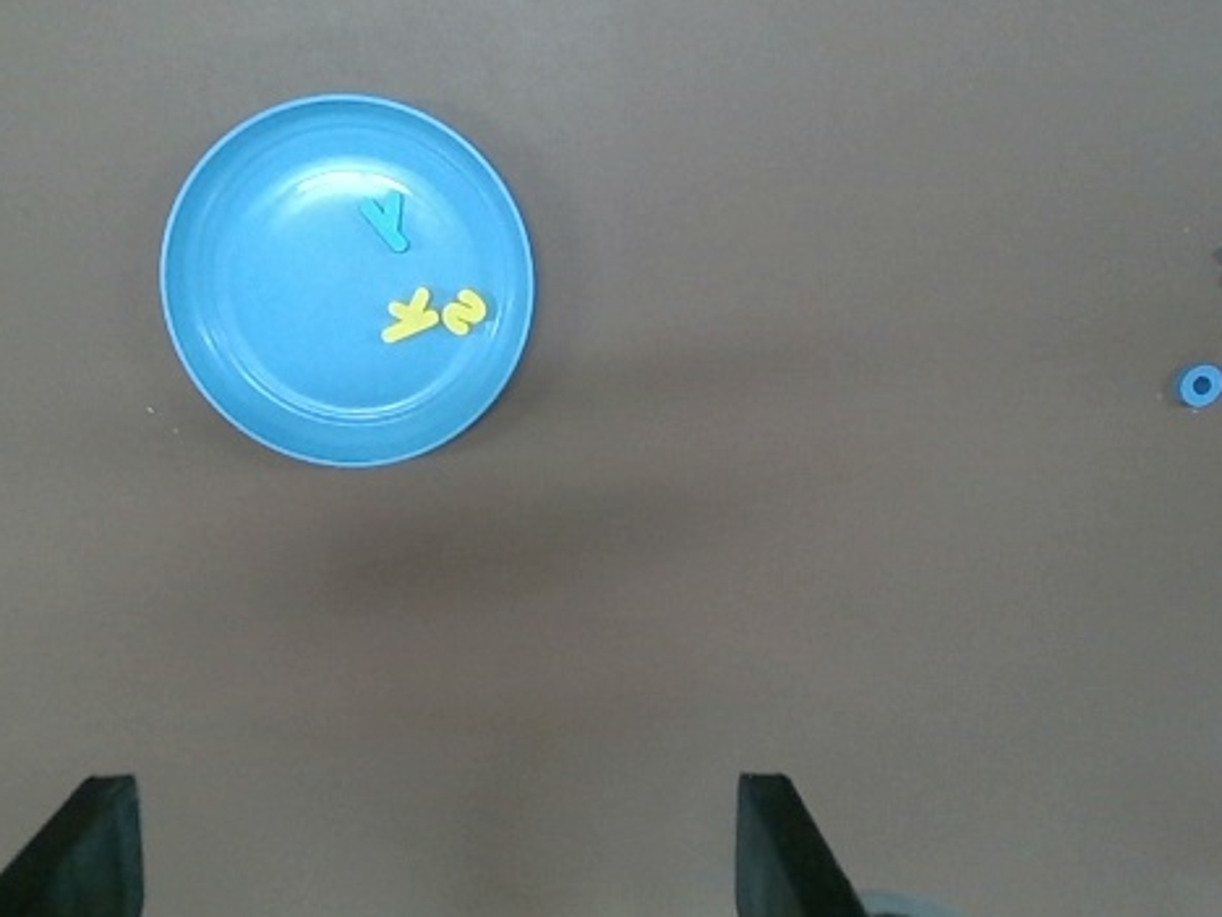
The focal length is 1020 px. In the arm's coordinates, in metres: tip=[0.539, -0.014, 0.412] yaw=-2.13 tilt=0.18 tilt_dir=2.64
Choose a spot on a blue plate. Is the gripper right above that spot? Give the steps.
Blue plate: at (267, 340)
Spot straight below the gripper: (478, 330)
Offset right in the image ≈ -0.117 m
Offset up in the image ≈ -0.002 m
Image right, in the arm's axes = (cos(yaw), sin(yaw)) = (cos(-2.13), sin(-2.13)) = (-0.531, -0.848)
Image up, in the arm's axes = (-sin(yaw), cos(yaw)) = (0.848, -0.531)
Move = offset right × image right + offset up × image up = -0.117 × (-0.531, -0.848) + (-0.002) × (0.848, -0.531) = (0.060, 0.100) m
Goal = tip + move = (0.539, -0.014) + (0.060, 0.100) = (0.599, 0.086) m
Distance to move = √(0.060² + 0.100²) = 0.117 m
Lined up (within 0.02 m)? 0.117 ≥ 0.02, so no
